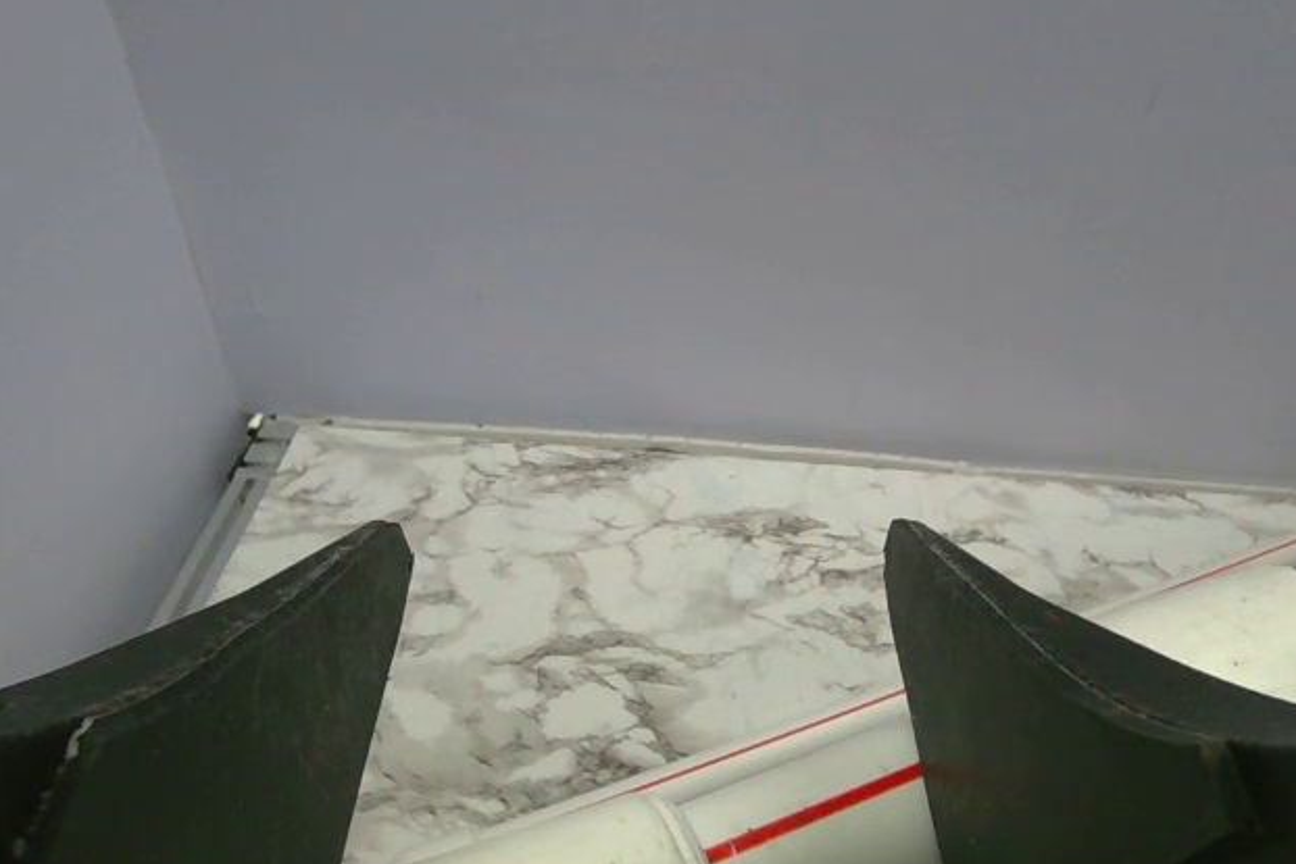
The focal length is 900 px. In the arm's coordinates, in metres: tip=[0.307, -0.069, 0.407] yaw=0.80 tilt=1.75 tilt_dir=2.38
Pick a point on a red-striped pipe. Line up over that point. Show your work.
Red-striped pipe: pixel (796, 802)
Where the gripper would land: below the image
Error right in the image: about 0.022 m
Error up in the image: about -0.040 m (measured parallel to the ground, though from here the point appears above the landing spot)
Image right, in the arm's axes = (cos(yaw), sin(yaw)) = (cos(0.80), sin(0.80)) = (0.697, 0.717)
Image up, in the arm's axes = (-sin(yaw), cos(yaw)) = (-0.717, 0.697)
Move = error right * image right + error up * image up = 0.022 * (0.697, 0.717) + (-0.040) * (-0.717, 0.697) = (0.044, -0.012) m
Goal = tip + move = (0.307, -0.069) + (0.044, -0.012) = (0.351, -0.081) m
Length of the move = sqrt(0.044^2 + (-0.012)^2) = 0.046 m
Lined up before the move (within 0.02 m)? 0.046 >= 0.02, so no
